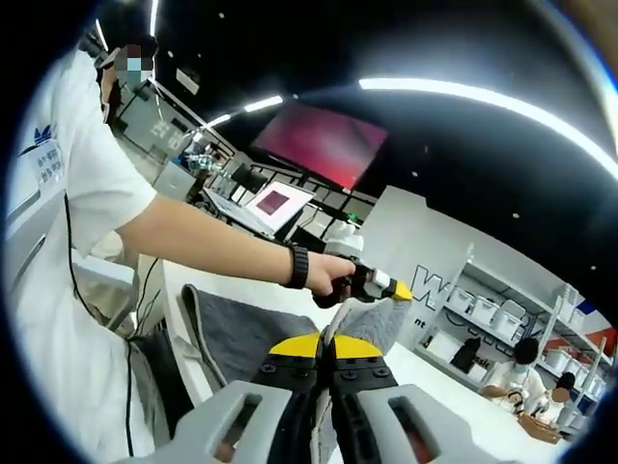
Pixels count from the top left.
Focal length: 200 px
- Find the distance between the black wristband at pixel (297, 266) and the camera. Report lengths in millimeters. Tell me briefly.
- The camera is separated from the black wristband at pixel (297, 266) by 289 mm.
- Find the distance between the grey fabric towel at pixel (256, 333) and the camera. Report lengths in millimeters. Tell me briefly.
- The camera is separated from the grey fabric towel at pixel (256, 333) by 290 mm.
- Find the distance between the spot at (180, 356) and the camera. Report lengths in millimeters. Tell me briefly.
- The camera is separated from the spot at (180, 356) by 152 mm.
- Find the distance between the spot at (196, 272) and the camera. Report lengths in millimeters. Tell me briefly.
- The camera is separated from the spot at (196, 272) by 362 mm.
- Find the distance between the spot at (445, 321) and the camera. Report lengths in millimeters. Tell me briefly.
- The camera is separated from the spot at (445, 321) by 2198 mm.
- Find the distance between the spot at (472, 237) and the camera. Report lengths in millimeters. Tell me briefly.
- The camera is separated from the spot at (472, 237) by 2432 mm.
